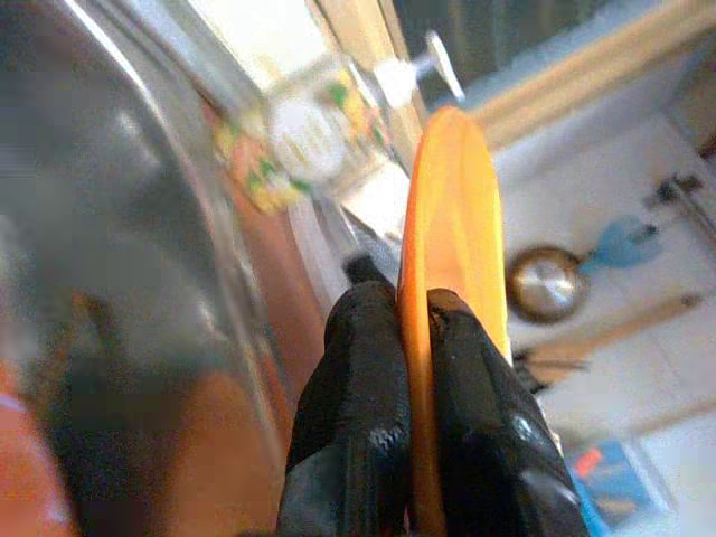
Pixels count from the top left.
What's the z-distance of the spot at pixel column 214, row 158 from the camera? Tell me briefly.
Approximately 12.4 inches.
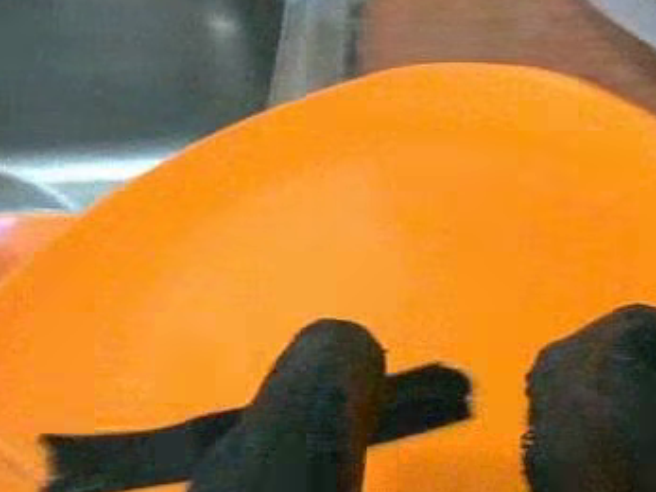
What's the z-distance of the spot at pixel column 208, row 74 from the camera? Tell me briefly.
Approximately 17.9 inches.
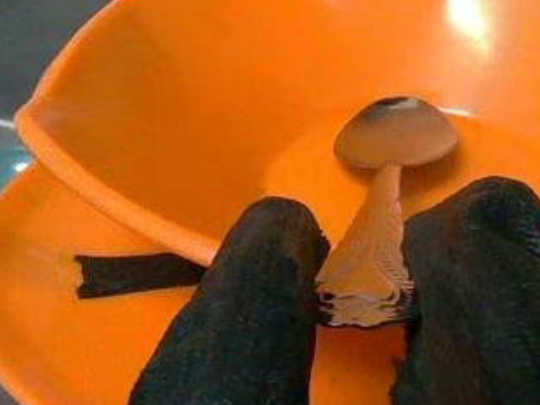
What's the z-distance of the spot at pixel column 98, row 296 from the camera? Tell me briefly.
Approximately 7.5 inches.
